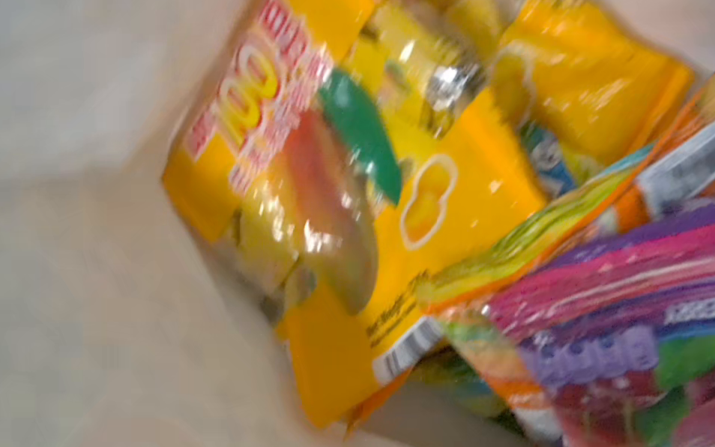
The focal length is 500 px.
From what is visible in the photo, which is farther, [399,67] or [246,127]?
[246,127]

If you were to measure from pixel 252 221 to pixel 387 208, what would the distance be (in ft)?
0.223

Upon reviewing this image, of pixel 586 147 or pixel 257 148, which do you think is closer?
pixel 586 147

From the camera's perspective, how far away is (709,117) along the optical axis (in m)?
0.143

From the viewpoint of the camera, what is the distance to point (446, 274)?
0.164m

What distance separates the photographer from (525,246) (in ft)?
0.493

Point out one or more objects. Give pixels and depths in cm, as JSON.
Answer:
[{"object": "yellow packet", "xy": [360, 166], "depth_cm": 20.1}, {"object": "striped packet", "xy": [557, 229], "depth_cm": 14.6}]

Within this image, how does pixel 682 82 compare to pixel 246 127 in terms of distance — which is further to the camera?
pixel 246 127

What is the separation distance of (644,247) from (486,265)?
4.5 cm

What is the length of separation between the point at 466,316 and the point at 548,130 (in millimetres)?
83

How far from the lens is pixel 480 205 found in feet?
0.566

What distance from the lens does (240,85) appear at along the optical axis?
22.9cm

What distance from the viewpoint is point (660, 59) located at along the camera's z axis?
0.601 ft

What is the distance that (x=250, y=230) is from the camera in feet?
0.751

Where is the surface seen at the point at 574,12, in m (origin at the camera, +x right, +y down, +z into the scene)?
(0.084, -0.076, 0.193)

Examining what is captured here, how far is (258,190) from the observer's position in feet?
0.744

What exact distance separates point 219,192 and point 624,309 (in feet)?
0.572

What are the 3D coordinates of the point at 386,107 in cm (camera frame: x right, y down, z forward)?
(1.1, -4.1, 19.5)
